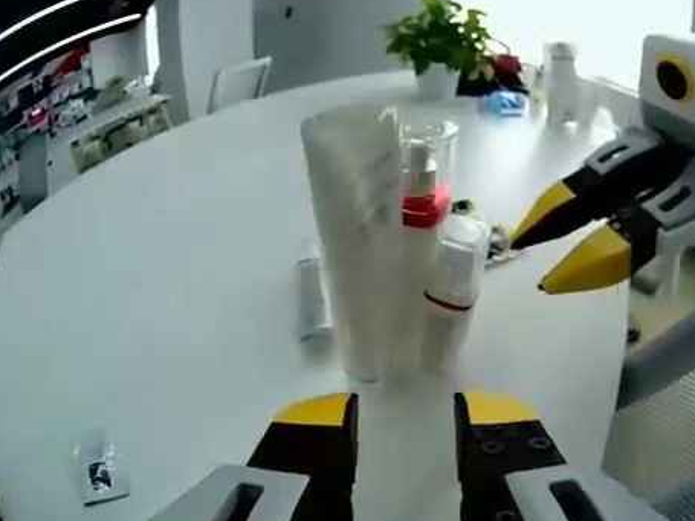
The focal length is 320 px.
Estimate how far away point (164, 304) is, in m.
0.261
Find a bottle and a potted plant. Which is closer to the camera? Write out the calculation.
Bottle: at (448, 298), depth ≈ 17.0 cm
Potted plant: at (442, 40), depth ≈ 80.8 cm
Depths: 17.0 < 80.8
Closer to the camera: bottle
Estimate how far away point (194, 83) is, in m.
1.879
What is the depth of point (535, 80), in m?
1.349
